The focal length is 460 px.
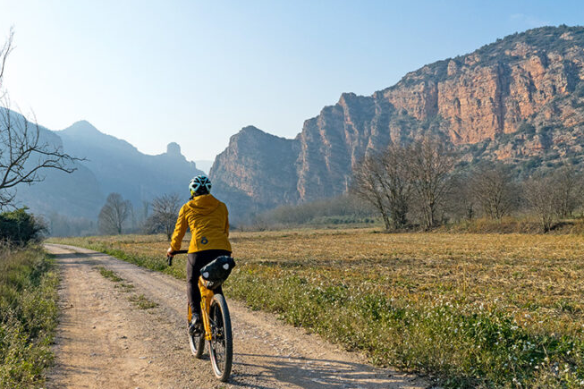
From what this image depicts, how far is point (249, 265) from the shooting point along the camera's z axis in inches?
783

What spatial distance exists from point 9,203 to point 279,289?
22494mm

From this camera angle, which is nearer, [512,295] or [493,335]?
[493,335]

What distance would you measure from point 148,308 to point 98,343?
3222 millimetres

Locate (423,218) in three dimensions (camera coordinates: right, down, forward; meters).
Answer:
(18.90, 3.41, 71.48)

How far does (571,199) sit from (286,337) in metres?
58.4

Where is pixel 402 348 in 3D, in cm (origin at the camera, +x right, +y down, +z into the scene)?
(155, 221, 707)

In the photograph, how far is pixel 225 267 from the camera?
246 inches

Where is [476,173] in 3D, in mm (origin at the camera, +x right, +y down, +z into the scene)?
(29482, -3690, 79834)

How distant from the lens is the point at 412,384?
6.25 meters

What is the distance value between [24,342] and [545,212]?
51.2 m

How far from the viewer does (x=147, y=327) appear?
9544mm

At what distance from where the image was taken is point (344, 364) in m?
6.99

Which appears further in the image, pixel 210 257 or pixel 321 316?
pixel 321 316

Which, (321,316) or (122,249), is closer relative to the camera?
(321,316)

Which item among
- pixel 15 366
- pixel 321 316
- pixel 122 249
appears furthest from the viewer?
pixel 122 249

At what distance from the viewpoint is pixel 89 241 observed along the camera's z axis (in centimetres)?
6940

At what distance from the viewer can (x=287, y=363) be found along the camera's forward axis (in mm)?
7018

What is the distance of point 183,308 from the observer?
11633 millimetres

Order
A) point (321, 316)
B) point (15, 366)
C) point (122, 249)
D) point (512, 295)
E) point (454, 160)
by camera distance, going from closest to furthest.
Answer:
point (15, 366) < point (321, 316) < point (512, 295) < point (122, 249) < point (454, 160)

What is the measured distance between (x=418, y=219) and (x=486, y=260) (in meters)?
50.6

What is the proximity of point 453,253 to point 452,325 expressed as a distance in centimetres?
2277

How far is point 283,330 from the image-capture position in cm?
908
